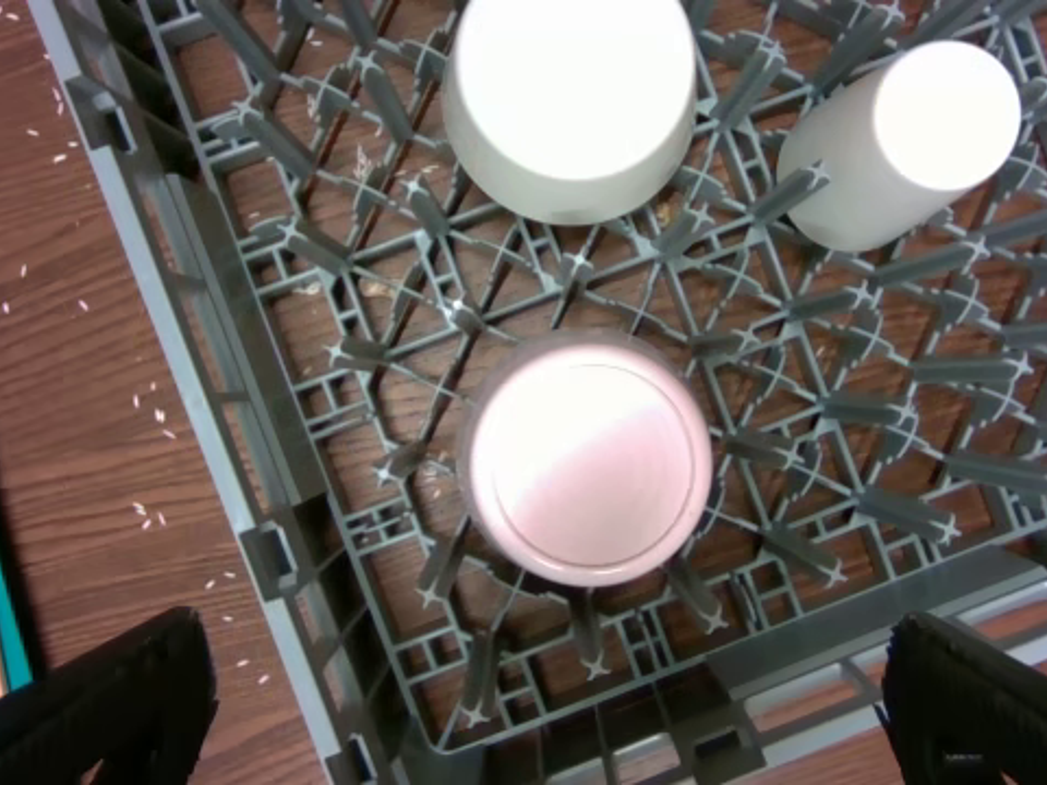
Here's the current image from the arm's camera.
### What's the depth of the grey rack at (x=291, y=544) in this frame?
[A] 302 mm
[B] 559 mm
[A] 302 mm

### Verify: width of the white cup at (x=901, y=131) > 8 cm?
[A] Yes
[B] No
[B] No

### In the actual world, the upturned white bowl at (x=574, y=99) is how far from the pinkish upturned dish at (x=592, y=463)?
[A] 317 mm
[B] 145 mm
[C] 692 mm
[B] 145 mm

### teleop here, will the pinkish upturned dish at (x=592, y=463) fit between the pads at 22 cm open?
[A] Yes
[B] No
[A] Yes

